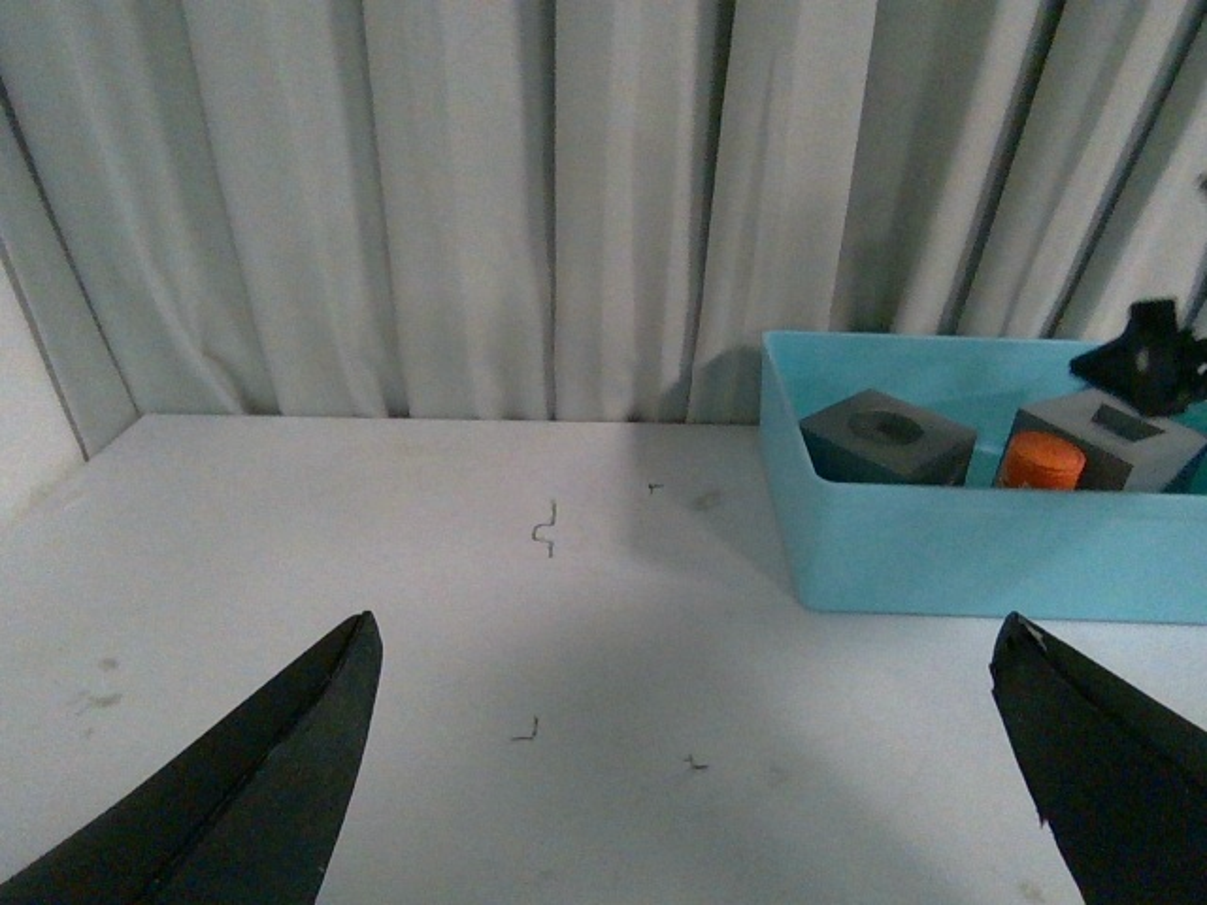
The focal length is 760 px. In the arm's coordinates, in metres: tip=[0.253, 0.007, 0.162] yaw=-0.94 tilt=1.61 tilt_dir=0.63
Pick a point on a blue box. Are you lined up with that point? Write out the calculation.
Blue box: pixel (874, 547)
Where the gripper would land, going straight down: below the picture
Offset right in the picture ≈ 0.159 m
Offset up in the picture ≈ 0.292 m
Picture right, in the arm's axes = (cos(yaw), sin(yaw)) = (cos(-0.94), sin(-0.94)) = (0.590, -0.808)
Picture up, in the arm's axes = (-sin(yaw), cos(yaw)) = (0.808, 0.590)
Move = offset right · picture right + offset up · picture up = 0.159 · (0.590, -0.808) + 0.292 · (0.808, 0.590) = (0.330, 0.044) m
Goal = tip + move = (0.253, 0.007) + (0.330, 0.044) = (0.583, 0.051) m
Length of the move = √(0.330² + 0.044²) = 0.333 m
Lined up (within 0.02 m)? 0.333 ≥ 0.02, so no
